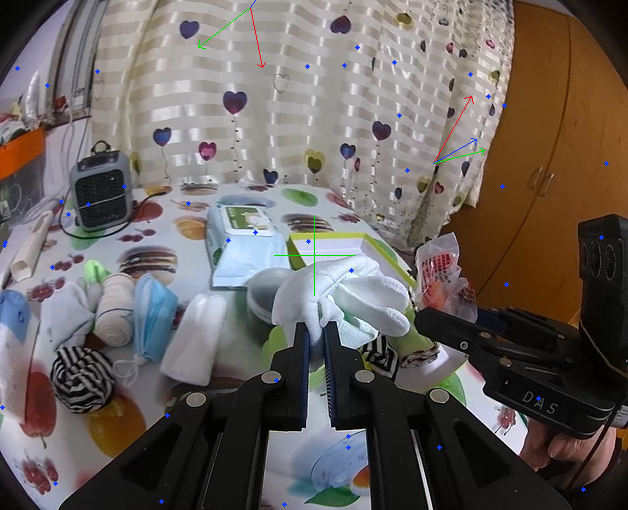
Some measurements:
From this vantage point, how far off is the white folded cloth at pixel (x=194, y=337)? 20.7 centimeters
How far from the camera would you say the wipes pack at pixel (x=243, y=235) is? 27.4 centimeters
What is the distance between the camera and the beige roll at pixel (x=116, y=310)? 17.2 centimeters
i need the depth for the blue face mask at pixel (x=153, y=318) 19.6 centimeters
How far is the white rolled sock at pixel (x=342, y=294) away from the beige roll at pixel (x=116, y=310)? 21.0 centimeters
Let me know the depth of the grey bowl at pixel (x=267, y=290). 22.8 centimeters
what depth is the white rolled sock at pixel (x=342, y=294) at 12.5 centimeters
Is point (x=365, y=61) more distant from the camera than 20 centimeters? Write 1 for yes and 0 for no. 1
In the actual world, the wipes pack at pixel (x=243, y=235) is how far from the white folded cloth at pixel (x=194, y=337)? 12.9 centimeters
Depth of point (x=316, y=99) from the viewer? 53.1 centimeters
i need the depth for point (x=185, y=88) 38.1 centimeters
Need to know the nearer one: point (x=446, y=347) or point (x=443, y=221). point (x=446, y=347)
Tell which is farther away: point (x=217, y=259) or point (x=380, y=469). point (x=217, y=259)
